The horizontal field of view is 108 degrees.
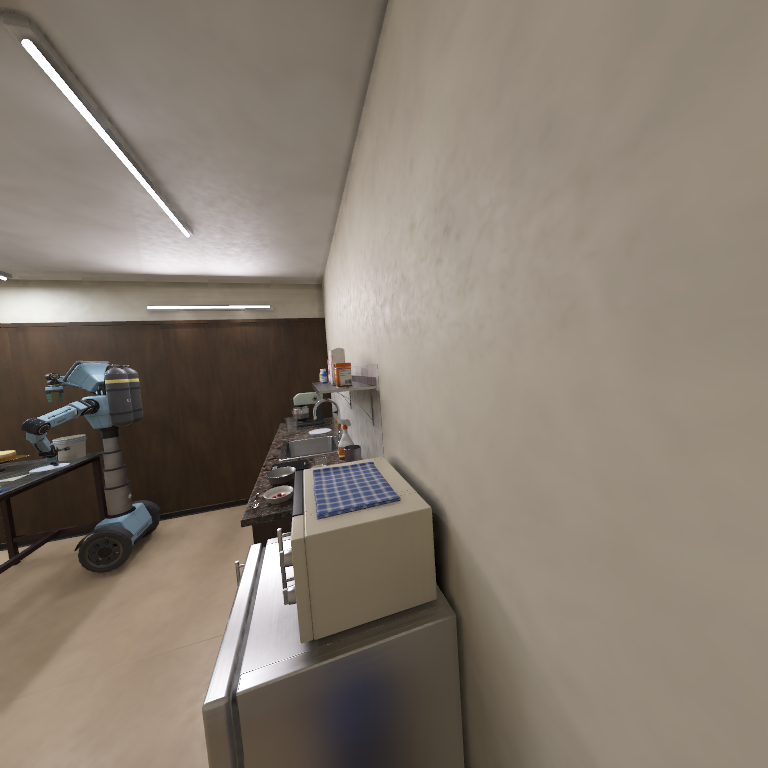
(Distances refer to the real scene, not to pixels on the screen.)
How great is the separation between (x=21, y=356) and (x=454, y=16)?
13.741 feet

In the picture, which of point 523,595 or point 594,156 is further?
point 523,595

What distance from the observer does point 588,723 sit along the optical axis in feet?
1.23

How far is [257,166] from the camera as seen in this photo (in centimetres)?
140.1

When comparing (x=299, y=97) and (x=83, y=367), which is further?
(x=83, y=367)

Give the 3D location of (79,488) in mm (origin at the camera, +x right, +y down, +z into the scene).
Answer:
(-3091, 1061, 2805)

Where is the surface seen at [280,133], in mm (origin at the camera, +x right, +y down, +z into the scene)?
(-456, -1103, 1217)

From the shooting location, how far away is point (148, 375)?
9.611 ft

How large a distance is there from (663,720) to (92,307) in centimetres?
422.7

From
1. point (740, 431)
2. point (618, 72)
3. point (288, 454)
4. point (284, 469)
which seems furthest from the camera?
point (288, 454)

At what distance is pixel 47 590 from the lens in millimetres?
2067

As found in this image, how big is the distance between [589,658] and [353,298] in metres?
1.60

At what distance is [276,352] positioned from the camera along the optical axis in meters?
3.28

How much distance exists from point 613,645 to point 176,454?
12.292ft

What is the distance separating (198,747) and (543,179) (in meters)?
2.15

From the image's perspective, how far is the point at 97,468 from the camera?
8.294 ft

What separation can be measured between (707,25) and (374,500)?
2.864 ft

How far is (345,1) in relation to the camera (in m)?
0.79

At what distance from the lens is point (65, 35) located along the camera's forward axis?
82.7 centimetres

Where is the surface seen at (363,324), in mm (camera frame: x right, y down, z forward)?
(-107, -311, 1447)

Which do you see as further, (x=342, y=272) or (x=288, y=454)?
(x=288, y=454)

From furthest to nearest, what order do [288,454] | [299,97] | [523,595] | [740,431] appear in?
[288,454]
[299,97]
[523,595]
[740,431]

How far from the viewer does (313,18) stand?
2.715 ft
